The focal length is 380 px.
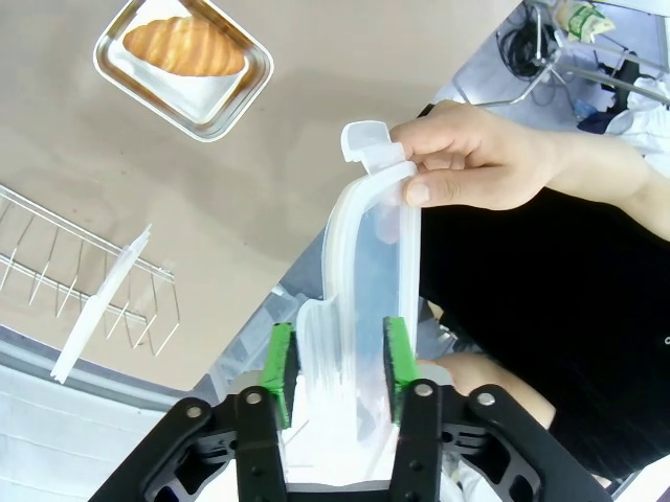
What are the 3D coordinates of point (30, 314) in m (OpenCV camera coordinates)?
(-0.439, 0.080, 0.419)

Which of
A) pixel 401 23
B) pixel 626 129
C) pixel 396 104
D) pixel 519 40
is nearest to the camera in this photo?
pixel 401 23

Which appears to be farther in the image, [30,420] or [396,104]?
[30,420]

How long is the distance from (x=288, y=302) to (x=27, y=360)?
133.6 cm

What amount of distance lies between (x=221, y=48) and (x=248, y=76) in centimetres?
6.3

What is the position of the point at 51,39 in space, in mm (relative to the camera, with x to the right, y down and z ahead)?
(-314, -244, 283)

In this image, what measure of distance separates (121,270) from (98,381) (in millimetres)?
1686

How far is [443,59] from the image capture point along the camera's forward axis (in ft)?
1.810

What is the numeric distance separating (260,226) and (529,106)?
6.906 feet

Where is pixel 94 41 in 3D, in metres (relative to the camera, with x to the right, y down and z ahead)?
(-0.269, -0.243, 0.314)

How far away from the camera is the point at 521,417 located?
3.42 inches

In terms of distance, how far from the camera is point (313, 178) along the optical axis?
55.6cm

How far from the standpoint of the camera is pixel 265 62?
15.07 inches

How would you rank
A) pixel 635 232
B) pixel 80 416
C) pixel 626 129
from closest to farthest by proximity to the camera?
1. pixel 635 232
2. pixel 80 416
3. pixel 626 129

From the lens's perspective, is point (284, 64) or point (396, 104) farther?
point (396, 104)

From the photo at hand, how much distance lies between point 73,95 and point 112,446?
171.3 centimetres

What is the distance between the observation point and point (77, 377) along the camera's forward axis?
149.6 centimetres

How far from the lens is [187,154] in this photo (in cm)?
44.6

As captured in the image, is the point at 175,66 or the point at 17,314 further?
the point at 17,314

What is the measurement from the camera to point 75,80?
1.066 feet

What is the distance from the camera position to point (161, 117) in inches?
15.95

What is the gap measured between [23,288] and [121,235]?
0.564ft

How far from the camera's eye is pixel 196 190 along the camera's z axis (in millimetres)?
476
